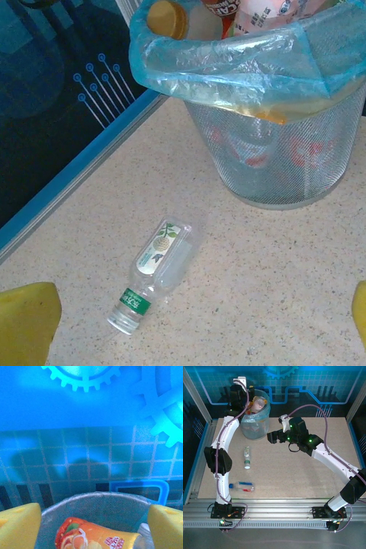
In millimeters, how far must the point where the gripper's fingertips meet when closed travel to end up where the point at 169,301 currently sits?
353

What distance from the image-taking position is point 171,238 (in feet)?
1.35

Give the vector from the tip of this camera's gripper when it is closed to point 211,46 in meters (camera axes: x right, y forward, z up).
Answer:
(0.016, 0.144, 0.144)

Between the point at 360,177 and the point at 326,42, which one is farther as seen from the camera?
the point at 360,177

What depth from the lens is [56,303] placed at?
94 mm

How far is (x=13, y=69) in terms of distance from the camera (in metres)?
0.57

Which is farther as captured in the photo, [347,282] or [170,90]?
[347,282]

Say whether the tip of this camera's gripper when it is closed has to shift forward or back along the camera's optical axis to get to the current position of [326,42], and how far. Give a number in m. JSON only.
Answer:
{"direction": "forward", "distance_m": 0.128}

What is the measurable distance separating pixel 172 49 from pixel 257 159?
0.17m

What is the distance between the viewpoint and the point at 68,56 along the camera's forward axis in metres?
0.63

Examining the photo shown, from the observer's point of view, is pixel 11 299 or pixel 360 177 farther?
pixel 360 177

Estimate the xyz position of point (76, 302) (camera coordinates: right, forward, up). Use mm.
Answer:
(-165, 470, -186)

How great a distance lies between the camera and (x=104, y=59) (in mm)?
683

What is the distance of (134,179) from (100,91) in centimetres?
25.4

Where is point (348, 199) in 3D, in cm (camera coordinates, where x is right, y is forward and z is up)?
(24.0, 41.6, -2.4)

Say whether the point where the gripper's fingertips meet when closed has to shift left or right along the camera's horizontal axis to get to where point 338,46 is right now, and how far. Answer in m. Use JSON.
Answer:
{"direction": "right", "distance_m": 0.114}

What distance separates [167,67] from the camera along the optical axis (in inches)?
10.38

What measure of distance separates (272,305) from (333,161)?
0.654 feet

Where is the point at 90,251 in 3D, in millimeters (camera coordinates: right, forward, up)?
(-159, 521, -118)

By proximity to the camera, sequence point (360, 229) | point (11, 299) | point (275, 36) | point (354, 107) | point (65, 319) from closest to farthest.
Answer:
point (11, 299) → point (275, 36) → point (354, 107) → point (360, 229) → point (65, 319)

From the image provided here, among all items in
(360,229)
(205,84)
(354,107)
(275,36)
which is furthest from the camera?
(360,229)

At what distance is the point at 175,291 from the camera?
16.71 inches

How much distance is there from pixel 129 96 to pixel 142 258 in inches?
19.24

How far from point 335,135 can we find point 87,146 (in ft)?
1.87

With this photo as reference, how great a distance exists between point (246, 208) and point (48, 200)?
1.462 ft

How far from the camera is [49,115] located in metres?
0.64

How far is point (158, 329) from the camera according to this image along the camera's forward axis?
401 mm
